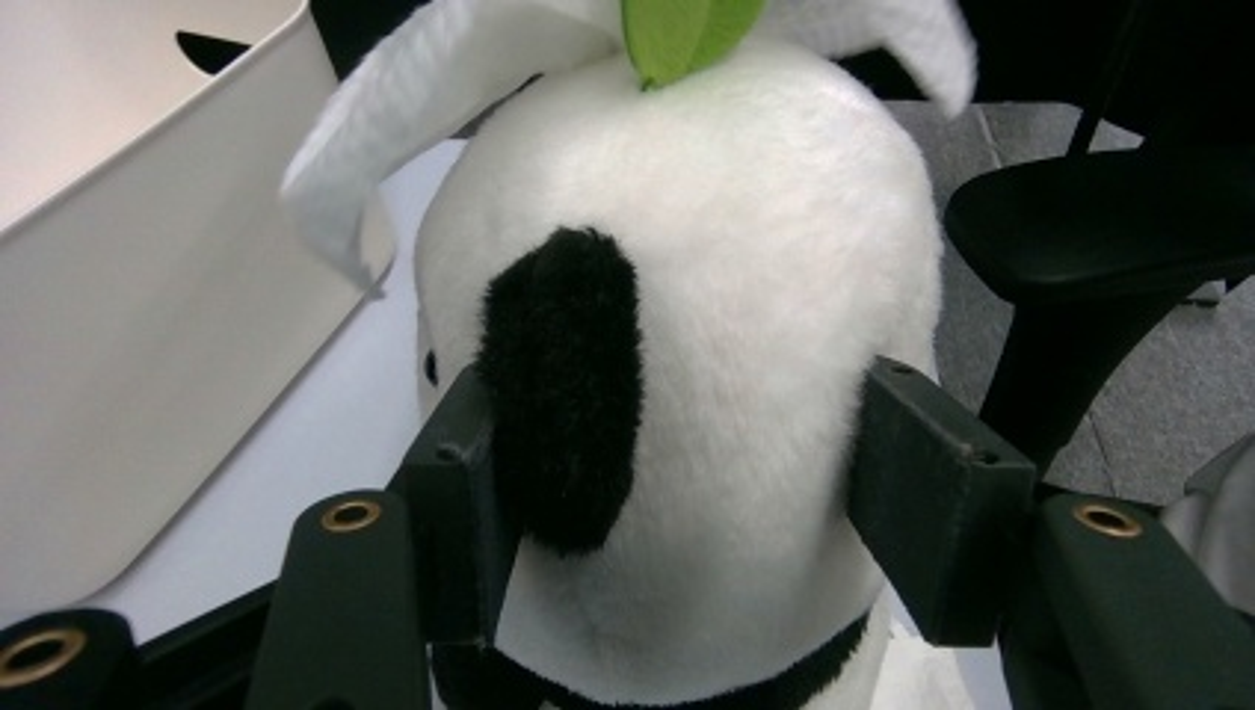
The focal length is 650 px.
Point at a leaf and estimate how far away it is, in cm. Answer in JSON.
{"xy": [682, 34], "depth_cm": 8.9}
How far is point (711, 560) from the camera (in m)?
0.088
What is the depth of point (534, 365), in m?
0.083
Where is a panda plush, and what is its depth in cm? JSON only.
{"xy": [676, 258], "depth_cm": 8.5}
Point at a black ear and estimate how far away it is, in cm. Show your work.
Location: (560, 347)
Opposite edges: (559, 232), (559, 551)
Apparent span = 551 - 232 = 319 px
Physical span ≈ 4.4 cm
Depth = focal length · physical span / apparent span = 650 · 4.4 / 319 = 9.0 cm
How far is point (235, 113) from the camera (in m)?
0.245
